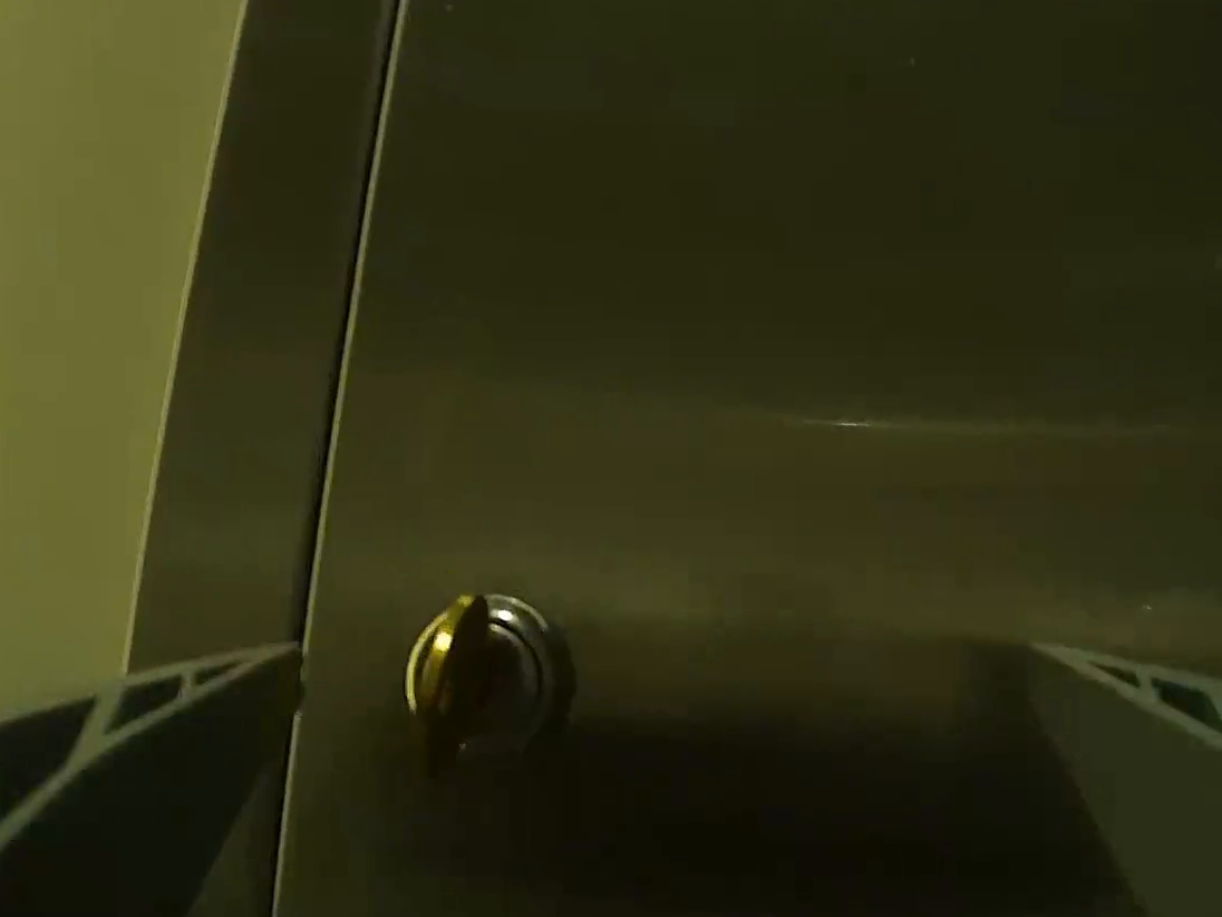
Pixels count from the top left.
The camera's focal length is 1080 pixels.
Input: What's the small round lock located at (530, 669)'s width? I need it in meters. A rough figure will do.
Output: Close to 0.02 meters.
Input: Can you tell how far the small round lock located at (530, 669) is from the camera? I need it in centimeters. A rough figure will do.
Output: It's about 14 centimeters away.
